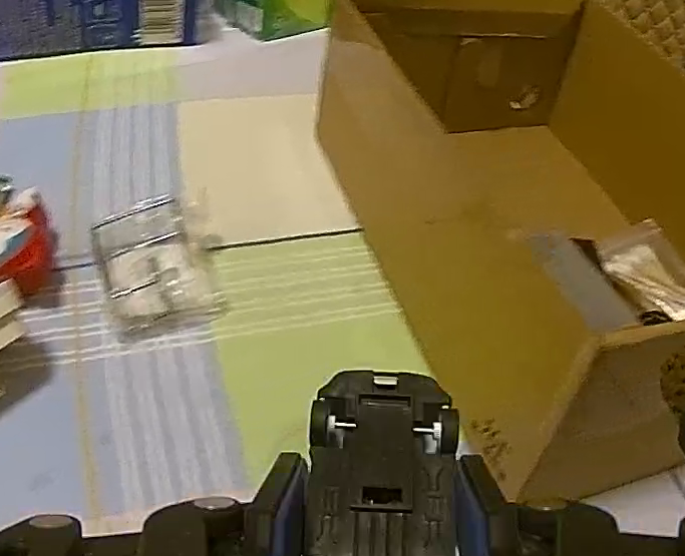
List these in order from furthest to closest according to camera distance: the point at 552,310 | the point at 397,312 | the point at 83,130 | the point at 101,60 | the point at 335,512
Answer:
the point at 101,60 → the point at 83,130 → the point at 397,312 → the point at 552,310 → the point at 335,512

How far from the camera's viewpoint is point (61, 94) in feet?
1.886

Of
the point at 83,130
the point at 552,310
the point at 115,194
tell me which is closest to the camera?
the point at 552,310

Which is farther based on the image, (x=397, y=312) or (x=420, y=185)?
(x=397, y=312)

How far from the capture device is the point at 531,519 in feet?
0.352

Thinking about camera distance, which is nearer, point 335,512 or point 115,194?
point 335,512

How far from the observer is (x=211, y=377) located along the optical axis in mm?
398

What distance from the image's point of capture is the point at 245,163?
1.778 feet

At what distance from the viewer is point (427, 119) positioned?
0.365m

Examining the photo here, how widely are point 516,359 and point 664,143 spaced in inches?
10.60

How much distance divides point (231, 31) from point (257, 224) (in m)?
0.282

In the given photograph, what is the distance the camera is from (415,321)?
0.428 metres

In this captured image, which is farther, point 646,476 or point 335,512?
point 646,476

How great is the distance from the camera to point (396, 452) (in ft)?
0.502

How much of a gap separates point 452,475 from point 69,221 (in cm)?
38.9

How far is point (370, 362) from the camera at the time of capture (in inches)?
16.59

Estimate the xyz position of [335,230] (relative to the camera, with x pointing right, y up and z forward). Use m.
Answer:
(-0.005, 0.032, 0.501)

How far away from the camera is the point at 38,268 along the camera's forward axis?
1.330ft

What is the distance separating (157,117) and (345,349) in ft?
0.866

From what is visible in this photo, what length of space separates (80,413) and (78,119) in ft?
0.910

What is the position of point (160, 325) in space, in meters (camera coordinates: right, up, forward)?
(-0.104, -0.026, 0.421)

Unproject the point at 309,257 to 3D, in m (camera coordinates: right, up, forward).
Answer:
(-0.021, 0.013, 0.477)

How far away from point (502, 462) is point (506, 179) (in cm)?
28.1
